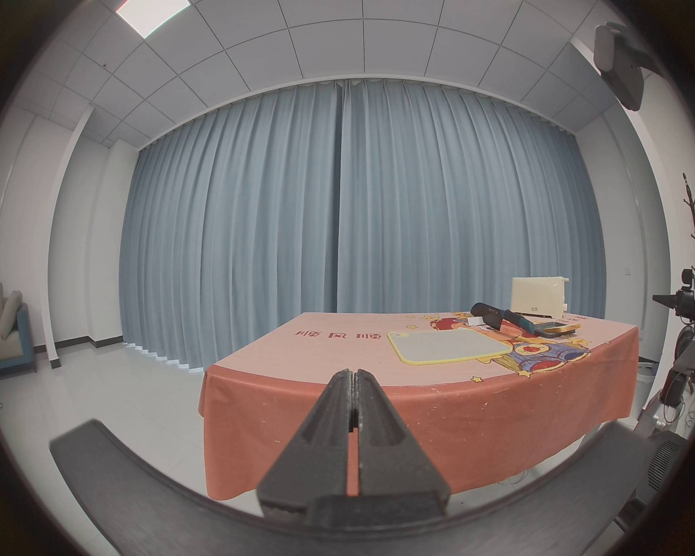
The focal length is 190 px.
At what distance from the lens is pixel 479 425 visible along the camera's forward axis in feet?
0.635

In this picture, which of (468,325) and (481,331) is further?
(468,325)

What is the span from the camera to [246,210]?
54.02 inches

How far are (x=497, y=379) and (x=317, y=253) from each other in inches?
47.42

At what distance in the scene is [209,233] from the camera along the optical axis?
1386 mm

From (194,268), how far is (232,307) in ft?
1.824

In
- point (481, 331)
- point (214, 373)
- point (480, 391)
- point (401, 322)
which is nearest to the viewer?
point (480, 391)

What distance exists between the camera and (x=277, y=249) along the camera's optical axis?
132.4 cm

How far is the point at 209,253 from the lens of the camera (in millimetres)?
1382

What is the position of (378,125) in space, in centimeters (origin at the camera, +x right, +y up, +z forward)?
(26.4, 125.5, 129.7)

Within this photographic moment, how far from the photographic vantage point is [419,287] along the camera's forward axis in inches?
49.29

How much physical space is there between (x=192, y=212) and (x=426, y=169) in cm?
207.5

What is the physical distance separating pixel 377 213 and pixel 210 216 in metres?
1.420

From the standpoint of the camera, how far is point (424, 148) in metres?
1.270

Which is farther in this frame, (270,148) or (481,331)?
(270,148)

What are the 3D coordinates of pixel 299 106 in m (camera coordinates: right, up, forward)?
(-0.438, 1.586, 1.358)

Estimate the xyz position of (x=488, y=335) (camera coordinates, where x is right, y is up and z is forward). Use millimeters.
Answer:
(381, -160, 420)

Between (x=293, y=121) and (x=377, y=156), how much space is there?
0.848m

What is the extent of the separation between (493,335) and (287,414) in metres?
0.519

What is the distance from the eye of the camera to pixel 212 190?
139.4cm

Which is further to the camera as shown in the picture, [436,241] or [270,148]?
[270,148]

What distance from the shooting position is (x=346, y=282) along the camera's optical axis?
4.181ft

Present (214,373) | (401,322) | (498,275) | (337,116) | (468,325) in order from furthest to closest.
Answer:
(337,116)
(498,275)
(401,322)
(468,325)
(214,373)
